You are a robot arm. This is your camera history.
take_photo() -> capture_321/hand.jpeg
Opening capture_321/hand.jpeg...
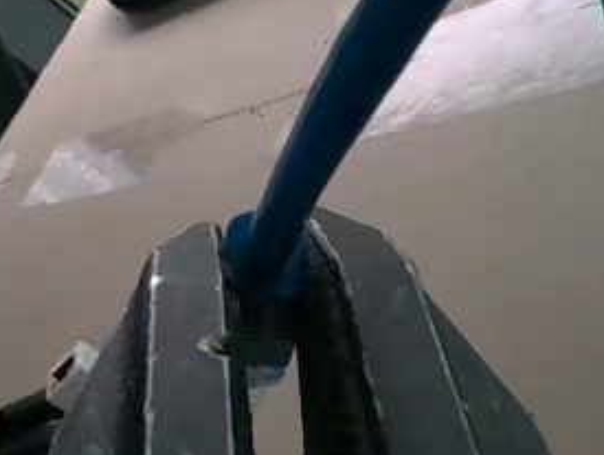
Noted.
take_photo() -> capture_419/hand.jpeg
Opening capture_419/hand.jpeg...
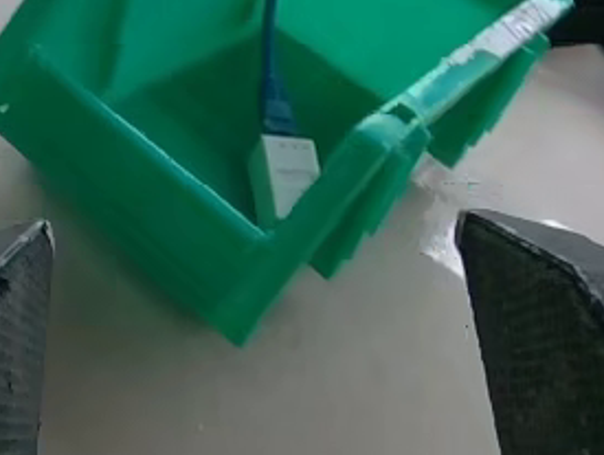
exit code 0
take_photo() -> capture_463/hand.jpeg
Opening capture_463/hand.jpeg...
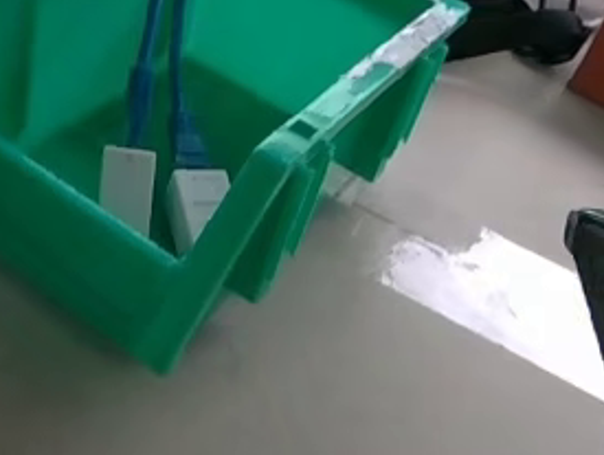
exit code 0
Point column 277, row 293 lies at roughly 29.6 centimetres from the camera.
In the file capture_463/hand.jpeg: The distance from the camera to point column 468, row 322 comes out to 31.5 centimetres.
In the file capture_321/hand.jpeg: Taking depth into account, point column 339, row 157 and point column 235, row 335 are 1.8 centimetres apart.
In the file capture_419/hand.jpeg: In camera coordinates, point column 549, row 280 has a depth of 8.5 centimetres.
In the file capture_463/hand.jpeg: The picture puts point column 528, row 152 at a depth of 41.1 centimetres.
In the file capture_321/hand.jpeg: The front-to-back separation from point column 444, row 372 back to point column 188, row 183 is 34.5 centimetres.
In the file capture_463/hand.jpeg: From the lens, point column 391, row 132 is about 33.1 centimetres away.
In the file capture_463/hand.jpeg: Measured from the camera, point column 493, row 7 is 47.6 centimetres away.
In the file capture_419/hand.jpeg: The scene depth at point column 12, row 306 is 8.3 centimetres.
